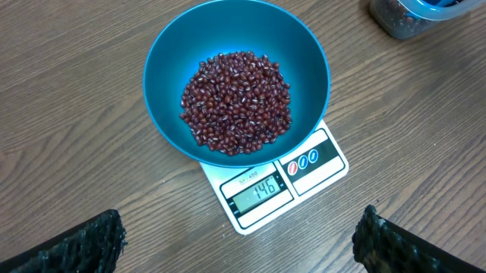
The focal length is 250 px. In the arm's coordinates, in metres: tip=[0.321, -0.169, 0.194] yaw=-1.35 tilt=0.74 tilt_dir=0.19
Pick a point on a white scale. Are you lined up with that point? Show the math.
White scale: pixel (260, 190)
Going straight down, the gripper lands at: (237, 215)
Error right in the picture ≈ 0.026 m
Error up in the picture ≈ 0.027 m
Picture right, in the arm's axes = (cos(yaw), sin(yaw)) = (cos(-1.35), sin(-1.35)) = (0.219, -0.976)
Picture up, in the arm's axes = (-sin(yaw), cos(yaw)) = (0.976, 0.219)
Move = error right * picture right + error up * picture up = 0.026 * (0.219, -0.976) + 0.027 * (0.976, 0.219) = (0.032, -0.019) m
Target = tip + move = (0.321, -0.169) + (0.032, -0.019) = (0.353, -0.188) m
Distance to move = sqrt(0.032^2 + (-0.019)^2) = 0.037 m
Lined up (within 0.02 m)? 0.037 >= 0.02, so no
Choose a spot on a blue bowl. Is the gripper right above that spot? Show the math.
Blue bowl: pixel (230, 26)
Going straight down, the gripper lands at: (237, 215)
Error right in the picture ≈ -0.011 m
Error up in the picture ≈ 0.198 m
Picture right, in the arm's axes = (cos(yaw), sin(yaw)) = (cos(-1.35), sin(-1.35)) = (0.219, -0.976)
Picture up, in the arm's axes = (-sin(yaw), cos(yaw)) = (0.976, 0.219)
Move = error right * picture right + error up * picture up = -0.011 * (0.219, -0.976) + 0.198 * (0.976, 0.219) = (0.191, 0.054) m
Target = tip + move = (0.321, -0.169) + (0.191, 0.054) = (0.512, -0.115) m
Distance to move = sqrt(0.191^2 + 0.054^2) = 0.198 m
Lined up (within 0.02 m)? 0.198 >= 0.02, so no
